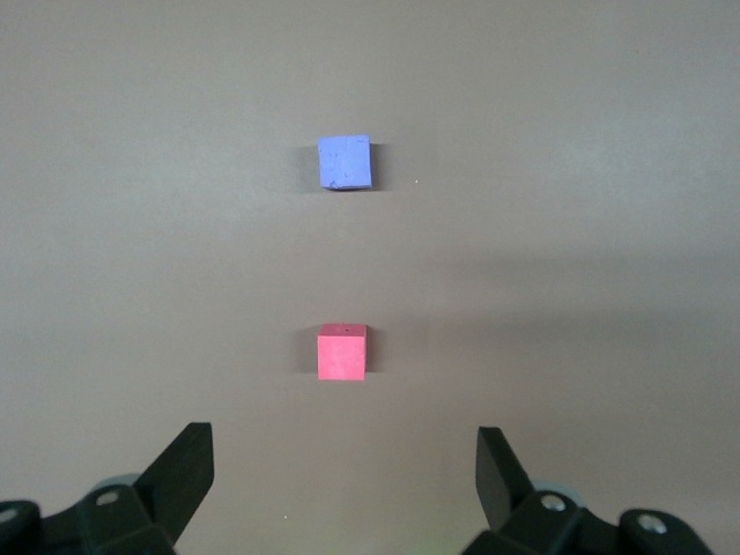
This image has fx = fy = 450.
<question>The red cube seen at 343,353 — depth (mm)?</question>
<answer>573 millimetres.</answer>
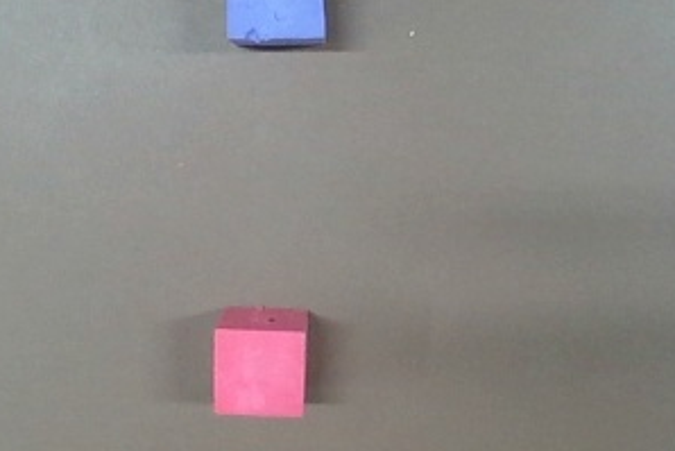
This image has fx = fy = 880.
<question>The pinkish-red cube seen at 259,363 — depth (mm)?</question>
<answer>578 millimetres.</answer>
